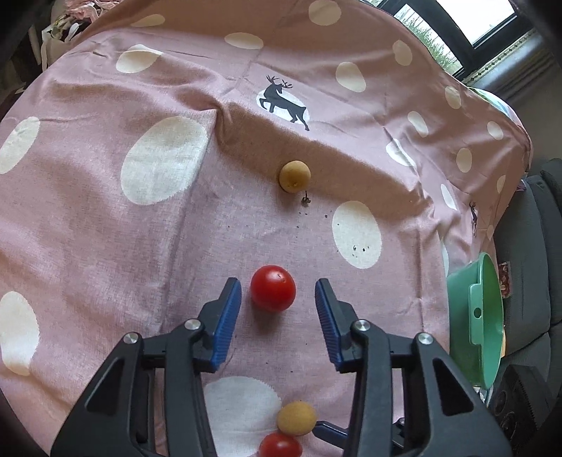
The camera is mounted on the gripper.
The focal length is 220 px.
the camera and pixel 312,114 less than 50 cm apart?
yes
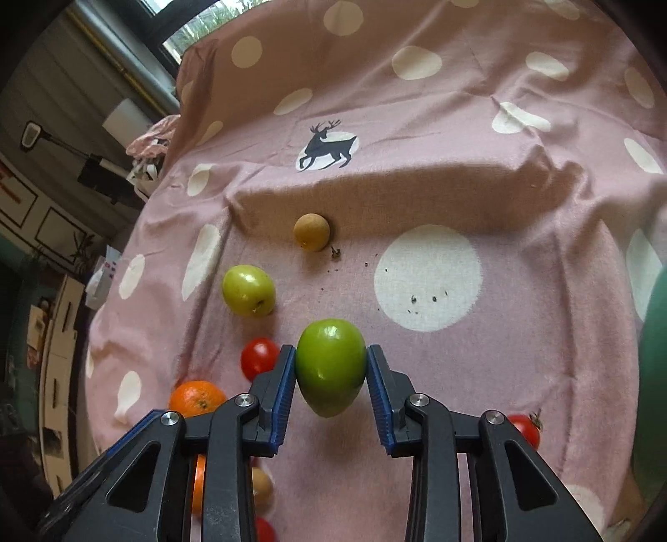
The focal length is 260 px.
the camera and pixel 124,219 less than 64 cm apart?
no
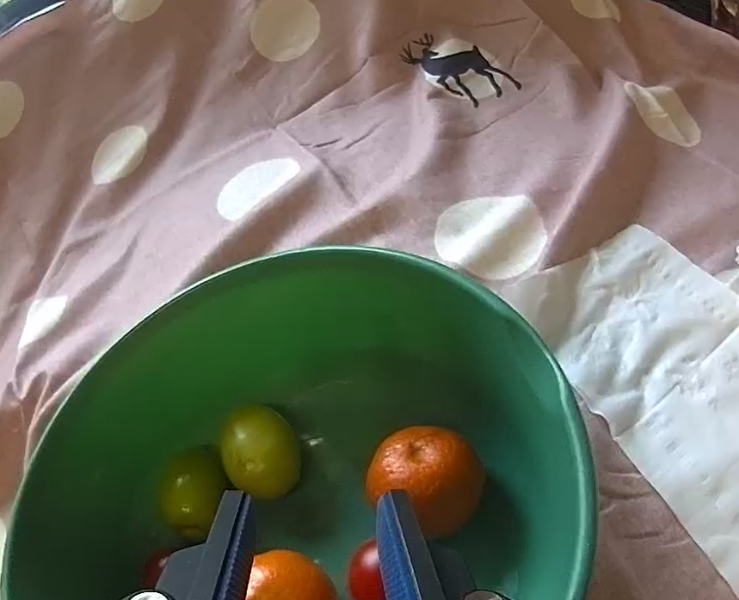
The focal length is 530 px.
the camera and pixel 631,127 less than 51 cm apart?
yes
